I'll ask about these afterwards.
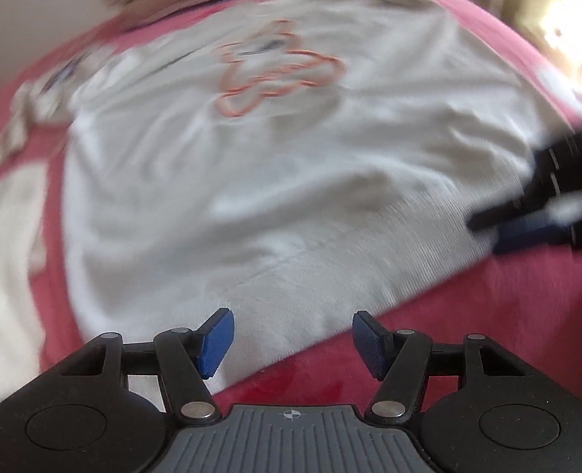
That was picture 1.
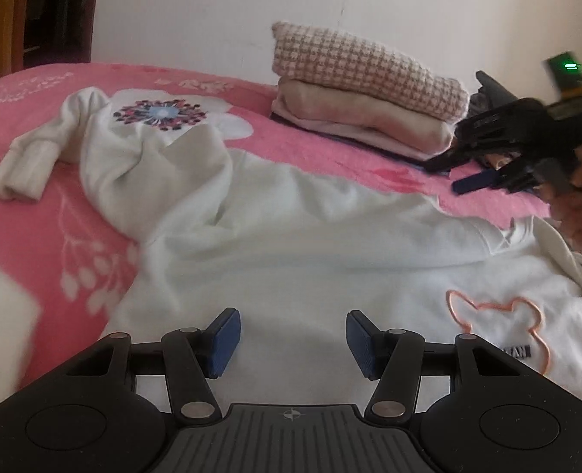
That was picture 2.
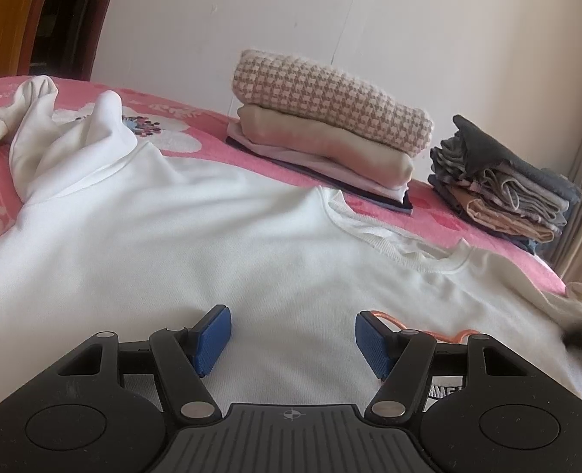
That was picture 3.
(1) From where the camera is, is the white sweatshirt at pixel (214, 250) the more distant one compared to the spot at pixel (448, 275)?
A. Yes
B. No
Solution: B.
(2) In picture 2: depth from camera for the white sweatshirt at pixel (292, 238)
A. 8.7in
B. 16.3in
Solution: A.
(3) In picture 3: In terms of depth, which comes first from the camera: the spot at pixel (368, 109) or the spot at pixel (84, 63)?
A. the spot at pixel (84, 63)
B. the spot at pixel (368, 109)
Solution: B.
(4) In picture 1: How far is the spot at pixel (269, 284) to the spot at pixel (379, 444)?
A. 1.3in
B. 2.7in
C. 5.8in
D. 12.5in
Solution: C.
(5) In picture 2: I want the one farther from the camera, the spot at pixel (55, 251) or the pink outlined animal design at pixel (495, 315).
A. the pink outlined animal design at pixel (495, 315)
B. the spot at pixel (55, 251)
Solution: A.
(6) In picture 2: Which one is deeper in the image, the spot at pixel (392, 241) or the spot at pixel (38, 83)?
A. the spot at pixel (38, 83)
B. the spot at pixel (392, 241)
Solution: A.
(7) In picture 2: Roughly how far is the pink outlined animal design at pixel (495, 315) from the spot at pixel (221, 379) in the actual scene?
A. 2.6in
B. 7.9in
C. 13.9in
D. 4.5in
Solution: B.
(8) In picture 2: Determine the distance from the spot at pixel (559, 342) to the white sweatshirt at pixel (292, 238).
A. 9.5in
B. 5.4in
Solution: A.
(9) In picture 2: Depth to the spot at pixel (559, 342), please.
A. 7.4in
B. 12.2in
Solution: A.
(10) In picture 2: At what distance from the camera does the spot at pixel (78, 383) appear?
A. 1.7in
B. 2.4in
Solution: B.
